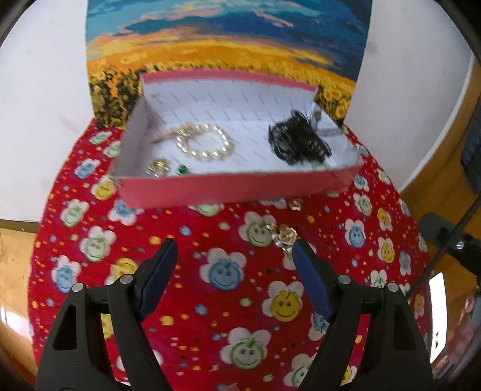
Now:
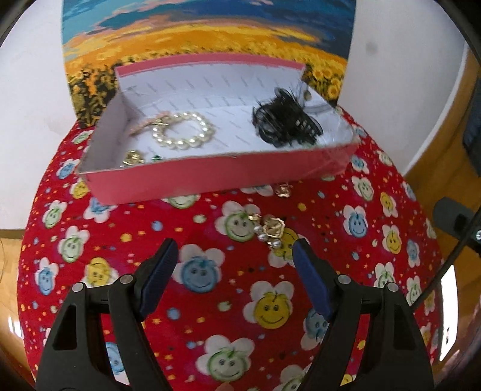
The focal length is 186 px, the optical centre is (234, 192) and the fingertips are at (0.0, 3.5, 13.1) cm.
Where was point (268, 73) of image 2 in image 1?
[284, 93]
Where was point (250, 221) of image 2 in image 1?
[268, 230]
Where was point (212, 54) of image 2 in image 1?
[234, 71]
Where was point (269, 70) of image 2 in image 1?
[285, 91]
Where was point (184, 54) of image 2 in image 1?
[208, 68]
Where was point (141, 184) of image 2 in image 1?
[170, 193]
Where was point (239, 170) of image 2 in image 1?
[259, 186]
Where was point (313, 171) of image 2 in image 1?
[321, 188]
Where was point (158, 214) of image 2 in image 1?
[185, 220]
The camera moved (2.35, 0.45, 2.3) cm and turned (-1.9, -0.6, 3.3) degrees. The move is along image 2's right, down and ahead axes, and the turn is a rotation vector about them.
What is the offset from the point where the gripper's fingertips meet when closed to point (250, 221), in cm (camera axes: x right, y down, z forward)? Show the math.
Match in image 1: (268, 230)
Lens distortion: small
With the camera's turn undone = (268, 230) rotated by (1.9, 0.6, -3.3) degrees = (272, 222)
Disparity in x = 272 - 250 = 22 px
Pixels from centre = 272 - 234 = 38 px
Depth = (focal length × move right - pixels from centre × move ahead) / disparity = (186 × 2.35 - 38 × 2.3) / 22 = (437.1 - 87.4) / 22 = 349.7 / 22 = 15.9 cm
Right of the camera = (x - centre x) × depth / focal length = (250 - 234) × 15.9 / 186 = 1.4 cm
Down from the camera = (y - centre y) × depth / focal length = (221 - 192) × 15.9 / 186 = 2.5 cm
Offset = (right, down, depth) - fingertips = (1.4, 2.5, 15.9) - (0.0, 3.5, 13.1) = (1.4, -1.0, 2.8) cm
Between the fingers? no
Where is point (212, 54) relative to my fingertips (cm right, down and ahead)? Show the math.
Match in image 1: (234, 71)
Lens distortion: too large to triangulate
Depth ≈ 19.8 cm
Right of the camera ≈ -3.0 cm
Down from the camera ≈ -18.5 cm
Offset = (right, down, depth) - fingertips = (-3.0, -18.5, 19.8) - (0.0, 3.5, 13.1) = (-3.0, -22.0, 6.7) cm
Between the fingers? no
